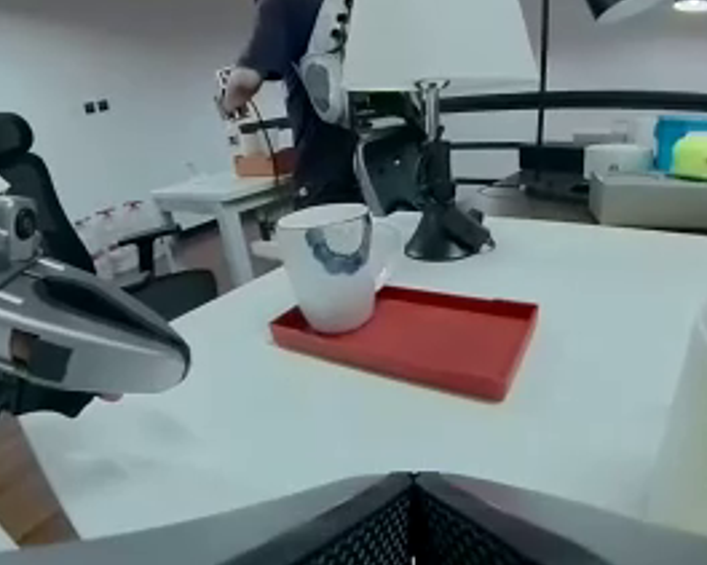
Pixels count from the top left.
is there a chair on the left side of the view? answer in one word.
yes
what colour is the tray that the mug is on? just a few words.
a dull red
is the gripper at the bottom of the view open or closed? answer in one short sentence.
it looks closed, with its two dark fingers meeting in the middle.
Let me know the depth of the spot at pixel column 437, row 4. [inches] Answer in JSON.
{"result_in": 12.5}
